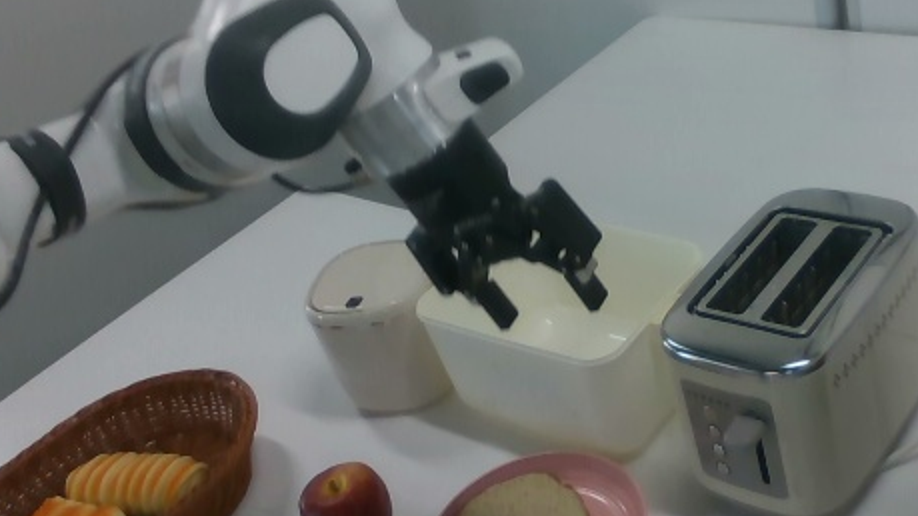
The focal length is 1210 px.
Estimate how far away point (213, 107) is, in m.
0.690
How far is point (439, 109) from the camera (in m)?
0.797
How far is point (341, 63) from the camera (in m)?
0.728
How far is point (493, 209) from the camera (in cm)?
84.4
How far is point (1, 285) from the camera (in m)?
0.578
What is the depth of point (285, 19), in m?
0.711
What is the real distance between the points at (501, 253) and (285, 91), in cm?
22.5
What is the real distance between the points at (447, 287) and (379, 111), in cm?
18.3
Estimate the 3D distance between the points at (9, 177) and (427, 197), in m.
0.255
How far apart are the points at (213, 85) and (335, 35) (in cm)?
8.1
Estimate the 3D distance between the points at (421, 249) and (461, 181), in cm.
10.2
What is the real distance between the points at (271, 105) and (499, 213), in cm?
19.9
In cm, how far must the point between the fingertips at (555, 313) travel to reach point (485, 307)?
5.4
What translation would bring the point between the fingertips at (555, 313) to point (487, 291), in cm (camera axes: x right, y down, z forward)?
-5.2, -1.6, 1.2
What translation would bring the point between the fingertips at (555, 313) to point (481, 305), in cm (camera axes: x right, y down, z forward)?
-5.7, -0.6, 0.9
